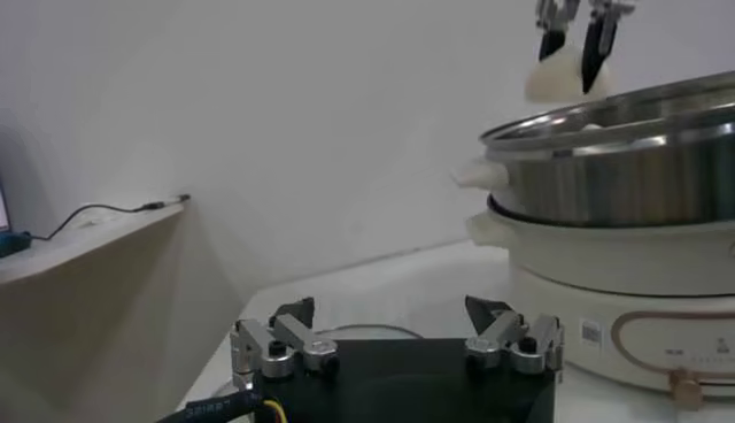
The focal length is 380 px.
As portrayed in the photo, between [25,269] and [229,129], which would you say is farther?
[229,129]

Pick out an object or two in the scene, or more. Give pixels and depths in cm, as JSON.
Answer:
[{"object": "held baozi", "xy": [551, 78], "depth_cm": 36.1}, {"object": "steamer", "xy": [620, 172], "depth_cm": 25.7}]

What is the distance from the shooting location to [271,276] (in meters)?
0.772

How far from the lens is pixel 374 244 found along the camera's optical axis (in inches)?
29.69

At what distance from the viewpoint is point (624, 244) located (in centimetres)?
27.1

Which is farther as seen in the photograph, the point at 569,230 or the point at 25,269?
the point at 25,269

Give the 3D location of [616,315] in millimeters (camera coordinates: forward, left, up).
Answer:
(291, -191, -78)

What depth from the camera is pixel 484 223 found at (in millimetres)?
391

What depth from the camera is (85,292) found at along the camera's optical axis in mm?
783

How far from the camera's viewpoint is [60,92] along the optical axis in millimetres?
689

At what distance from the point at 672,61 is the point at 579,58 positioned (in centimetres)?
49.4

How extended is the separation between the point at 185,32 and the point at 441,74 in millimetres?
461

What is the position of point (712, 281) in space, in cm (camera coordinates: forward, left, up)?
(25.1, -22.9, -4.4)

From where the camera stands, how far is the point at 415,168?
2.354ft

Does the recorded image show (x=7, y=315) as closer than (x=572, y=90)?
No

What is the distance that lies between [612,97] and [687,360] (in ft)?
1.080

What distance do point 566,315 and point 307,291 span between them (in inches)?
18.57

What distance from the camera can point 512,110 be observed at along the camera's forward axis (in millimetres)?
690
